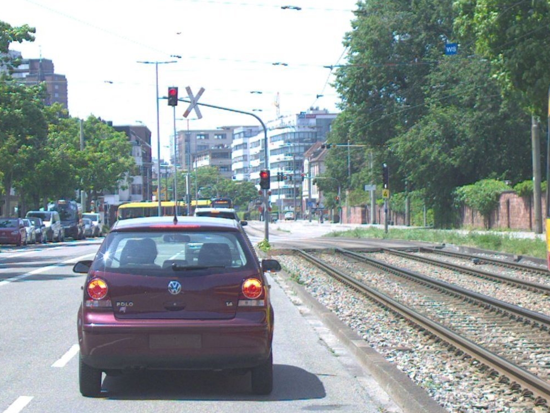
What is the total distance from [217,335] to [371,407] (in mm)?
1341

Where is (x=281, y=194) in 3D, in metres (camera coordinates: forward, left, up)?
(74.47, -0.24, 0.45)

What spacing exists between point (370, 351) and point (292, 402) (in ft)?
14.3

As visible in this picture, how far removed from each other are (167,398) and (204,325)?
873 millimetres

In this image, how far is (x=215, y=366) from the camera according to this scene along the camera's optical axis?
14.8 meters

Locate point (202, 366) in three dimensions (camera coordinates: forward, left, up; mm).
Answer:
(14755, 562, -1240)

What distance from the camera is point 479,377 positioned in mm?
16946

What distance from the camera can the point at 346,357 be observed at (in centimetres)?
1987

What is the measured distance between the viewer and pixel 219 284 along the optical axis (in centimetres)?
1486

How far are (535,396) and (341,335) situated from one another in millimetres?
7696

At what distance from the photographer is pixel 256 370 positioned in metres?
14.8

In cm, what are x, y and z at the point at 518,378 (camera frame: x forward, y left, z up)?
(1678, -214, -151)

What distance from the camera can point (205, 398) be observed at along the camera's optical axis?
15281 mm

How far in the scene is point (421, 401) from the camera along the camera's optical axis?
14.5m

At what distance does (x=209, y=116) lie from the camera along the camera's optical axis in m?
74.5

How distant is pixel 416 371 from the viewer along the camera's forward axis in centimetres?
1720

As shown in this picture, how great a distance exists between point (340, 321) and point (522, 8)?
41322 mm

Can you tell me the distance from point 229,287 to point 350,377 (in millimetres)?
3007
